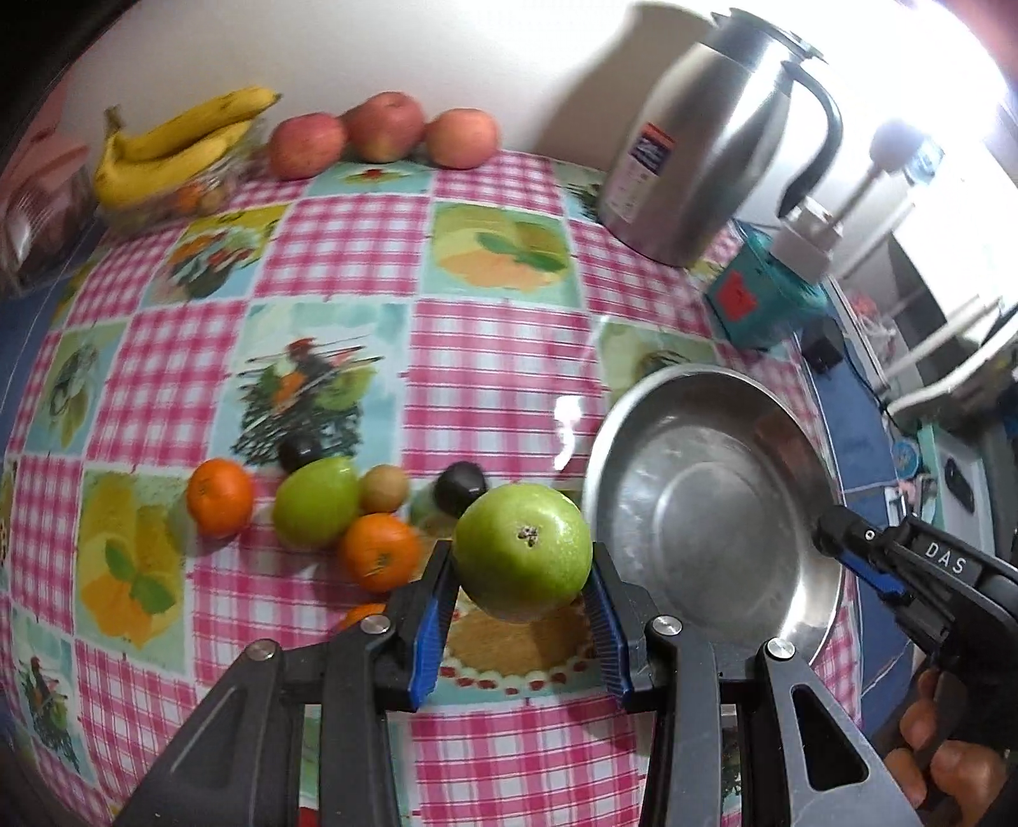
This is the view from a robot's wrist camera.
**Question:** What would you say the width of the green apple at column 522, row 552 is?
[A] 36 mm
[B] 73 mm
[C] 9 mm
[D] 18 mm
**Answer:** A

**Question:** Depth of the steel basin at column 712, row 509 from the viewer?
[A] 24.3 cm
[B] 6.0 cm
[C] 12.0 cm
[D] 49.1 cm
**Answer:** A

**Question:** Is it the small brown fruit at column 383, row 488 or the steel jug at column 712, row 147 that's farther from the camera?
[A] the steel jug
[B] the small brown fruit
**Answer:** A

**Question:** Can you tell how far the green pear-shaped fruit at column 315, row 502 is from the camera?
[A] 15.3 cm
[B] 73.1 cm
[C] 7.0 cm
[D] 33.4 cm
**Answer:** A

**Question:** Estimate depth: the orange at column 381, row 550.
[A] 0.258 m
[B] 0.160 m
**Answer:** B

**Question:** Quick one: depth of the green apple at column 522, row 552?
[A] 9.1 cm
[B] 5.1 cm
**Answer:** A

